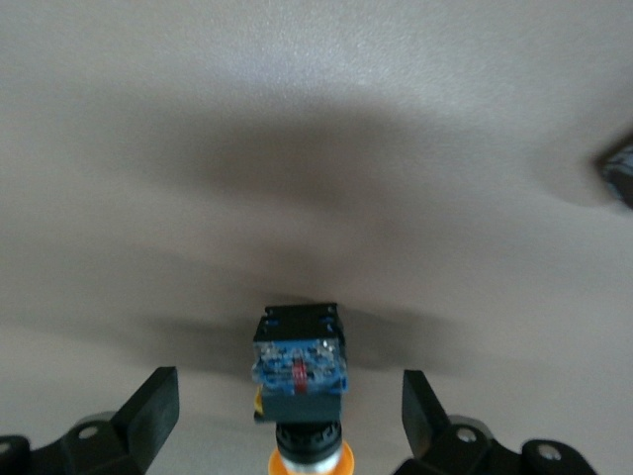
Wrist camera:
What distance separates the spot at (x=196, y=282) from the spot at (x=301, y=380)?
Answer:
6.2 centimetres
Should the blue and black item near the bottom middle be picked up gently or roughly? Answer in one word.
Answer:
Gently
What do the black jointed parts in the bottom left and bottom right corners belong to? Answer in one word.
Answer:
Gripper
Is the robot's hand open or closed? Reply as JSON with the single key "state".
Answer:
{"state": "open"}
